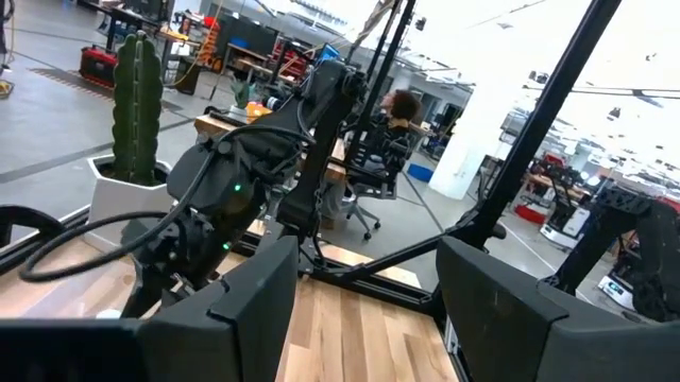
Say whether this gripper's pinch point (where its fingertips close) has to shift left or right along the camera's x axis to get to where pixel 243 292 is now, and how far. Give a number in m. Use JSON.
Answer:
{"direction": "left", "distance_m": 0.030}

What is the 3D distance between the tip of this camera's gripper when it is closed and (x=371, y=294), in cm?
70.4

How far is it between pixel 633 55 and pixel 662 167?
57.68 inches

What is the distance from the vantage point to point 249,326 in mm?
64

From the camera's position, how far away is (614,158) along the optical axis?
15.223 feet

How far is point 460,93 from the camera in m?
5.309

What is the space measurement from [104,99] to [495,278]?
533.0 cm

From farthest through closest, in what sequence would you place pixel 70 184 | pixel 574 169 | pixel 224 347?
pixel 574 169 → pixel 70 184 → pixel 224 347

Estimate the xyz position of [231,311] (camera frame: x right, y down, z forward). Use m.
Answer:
(-0.020, 0.021, 0.061)

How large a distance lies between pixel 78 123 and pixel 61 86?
1.262 metres

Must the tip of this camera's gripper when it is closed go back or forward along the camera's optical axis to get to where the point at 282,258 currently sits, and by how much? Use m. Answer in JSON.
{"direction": "back", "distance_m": 0.023}

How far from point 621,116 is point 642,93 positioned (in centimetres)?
33.0

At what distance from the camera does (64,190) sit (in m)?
2.258

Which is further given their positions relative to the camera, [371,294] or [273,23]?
[273,23]

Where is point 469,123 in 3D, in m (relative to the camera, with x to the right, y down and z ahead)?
(1.920, -1.058, 5.188)

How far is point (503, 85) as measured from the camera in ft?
16.662

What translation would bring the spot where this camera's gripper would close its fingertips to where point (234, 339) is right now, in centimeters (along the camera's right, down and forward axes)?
(-2.8, 0.5, -5.2)

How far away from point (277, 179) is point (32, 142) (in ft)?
10.736

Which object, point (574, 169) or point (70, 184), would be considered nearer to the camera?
point (70, 184)

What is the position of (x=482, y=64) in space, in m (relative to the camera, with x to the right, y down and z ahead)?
(2.105, -1.936, 5.112)

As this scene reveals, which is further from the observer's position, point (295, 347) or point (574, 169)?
point (574, 169)

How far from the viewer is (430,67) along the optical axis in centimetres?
523.3

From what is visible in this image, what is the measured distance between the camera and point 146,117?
21.60 inches

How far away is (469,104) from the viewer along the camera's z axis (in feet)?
16.811

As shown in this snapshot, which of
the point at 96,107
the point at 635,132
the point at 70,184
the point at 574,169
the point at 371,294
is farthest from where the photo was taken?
the point at 574,169

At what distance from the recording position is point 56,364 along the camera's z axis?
35mm

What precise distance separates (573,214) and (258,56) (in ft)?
16.956
